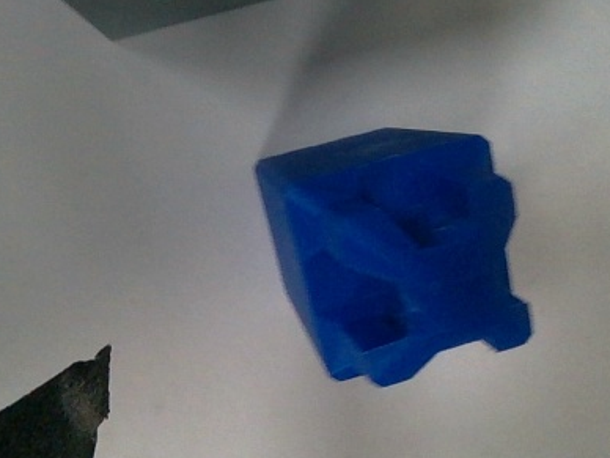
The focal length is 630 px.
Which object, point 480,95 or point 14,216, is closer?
point 14,216

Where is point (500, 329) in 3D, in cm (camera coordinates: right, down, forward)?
(3.5, 1.8, 11.1)

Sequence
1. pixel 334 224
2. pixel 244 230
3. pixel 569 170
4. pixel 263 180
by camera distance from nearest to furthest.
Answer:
pixel 334 224, pixel 263 180, pixel 244 230, pixel 569 170

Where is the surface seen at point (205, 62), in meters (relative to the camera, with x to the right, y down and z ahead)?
(-0.027, -0.045, 0.174)

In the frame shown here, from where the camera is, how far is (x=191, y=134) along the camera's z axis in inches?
6.97

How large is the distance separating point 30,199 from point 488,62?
14.0 centimetres

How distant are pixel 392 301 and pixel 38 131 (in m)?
0.109

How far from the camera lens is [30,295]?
0.582ft

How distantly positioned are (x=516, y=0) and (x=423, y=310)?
127 millimetres

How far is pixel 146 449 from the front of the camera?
0.635 feet

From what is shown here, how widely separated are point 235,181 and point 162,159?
0.021 metres

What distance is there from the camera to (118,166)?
0.175m

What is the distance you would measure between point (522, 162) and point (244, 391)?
0.379 feet

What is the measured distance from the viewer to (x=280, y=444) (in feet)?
0.669

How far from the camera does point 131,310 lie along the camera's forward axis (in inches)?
7.28

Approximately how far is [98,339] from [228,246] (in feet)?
0.157

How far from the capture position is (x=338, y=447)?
20.9 centimetres

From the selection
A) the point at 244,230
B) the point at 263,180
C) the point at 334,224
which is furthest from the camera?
the point at 244,230

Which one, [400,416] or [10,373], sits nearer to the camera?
[10,373]

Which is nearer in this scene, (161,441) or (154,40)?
(154,40)

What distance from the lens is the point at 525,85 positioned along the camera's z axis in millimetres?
199

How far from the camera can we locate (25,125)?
0.168 meters

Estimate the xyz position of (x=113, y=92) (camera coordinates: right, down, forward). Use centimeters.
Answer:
(-5.2, -3.7, 17.1)
